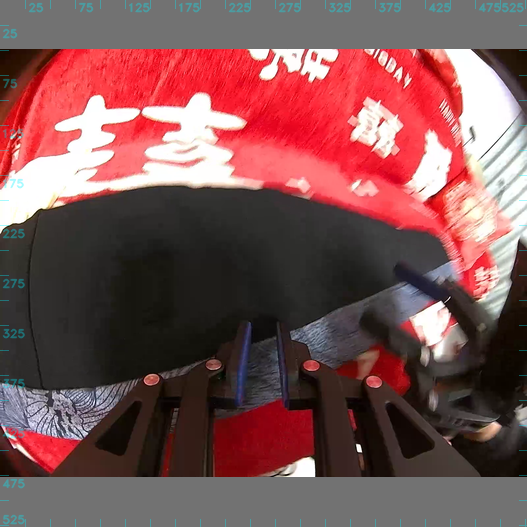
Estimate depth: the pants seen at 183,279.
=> Around 0.131 meters.
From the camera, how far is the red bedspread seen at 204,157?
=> Around 0.244 meters.
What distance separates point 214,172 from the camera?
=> Around 0.234 meters.
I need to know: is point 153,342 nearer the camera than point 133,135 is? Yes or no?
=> Yes.
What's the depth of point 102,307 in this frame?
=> Around 0.102 meters.
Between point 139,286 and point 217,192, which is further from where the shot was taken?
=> Point 217,192.
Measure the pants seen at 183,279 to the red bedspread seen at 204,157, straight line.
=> Around 0.204 meters.
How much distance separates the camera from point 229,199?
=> Around 0.160 meters.
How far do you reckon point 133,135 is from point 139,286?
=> Around 0.298 meters.
